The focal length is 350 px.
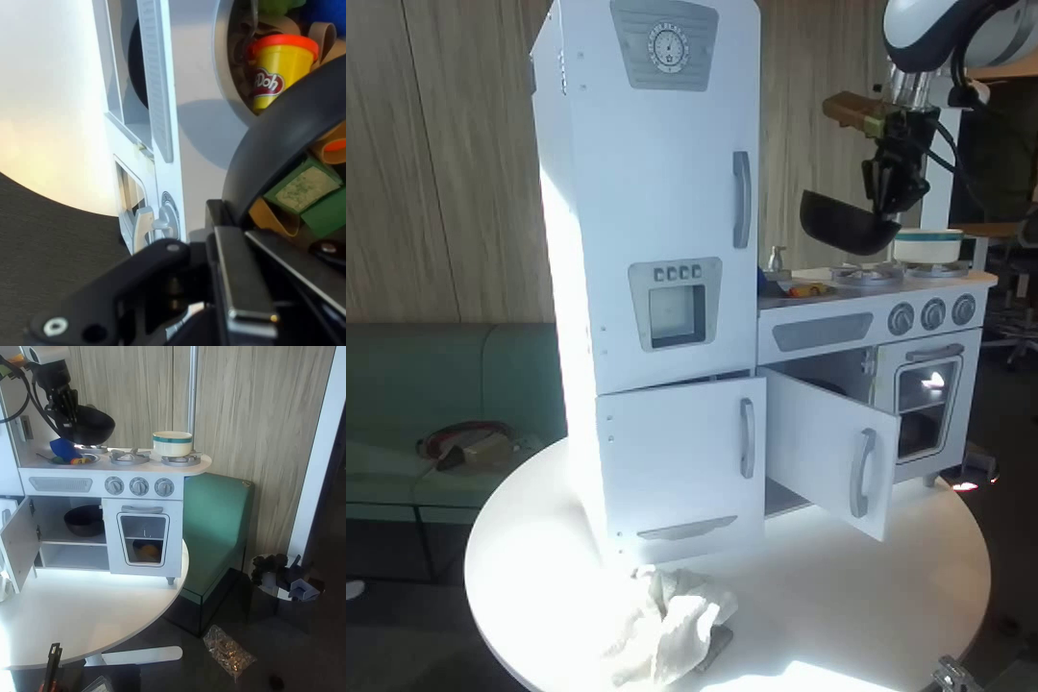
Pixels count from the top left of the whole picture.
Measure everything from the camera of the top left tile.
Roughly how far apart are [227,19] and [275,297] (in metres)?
0.199

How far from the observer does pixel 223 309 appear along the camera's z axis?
8.7 cm

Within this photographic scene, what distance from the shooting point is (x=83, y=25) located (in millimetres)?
615

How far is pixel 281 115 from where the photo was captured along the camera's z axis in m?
0.136

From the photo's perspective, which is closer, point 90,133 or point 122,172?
point 122,172

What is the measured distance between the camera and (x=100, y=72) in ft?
2.131

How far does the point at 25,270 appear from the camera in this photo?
5.097 feet

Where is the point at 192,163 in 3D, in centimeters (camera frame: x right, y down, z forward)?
(1.5, -0.8, 27.6)

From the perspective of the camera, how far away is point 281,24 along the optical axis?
0.279 meters

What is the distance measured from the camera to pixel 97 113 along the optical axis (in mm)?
679

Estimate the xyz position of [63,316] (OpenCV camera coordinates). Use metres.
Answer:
(-0.025, 0.033, 0.080)

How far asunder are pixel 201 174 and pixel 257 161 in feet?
0.479

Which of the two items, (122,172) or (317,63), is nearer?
(317,63)

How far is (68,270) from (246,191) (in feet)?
5.380

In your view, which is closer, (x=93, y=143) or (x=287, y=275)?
(x=287, y=275)

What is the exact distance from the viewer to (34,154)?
664 mm

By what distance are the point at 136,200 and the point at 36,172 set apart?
0.212 metres
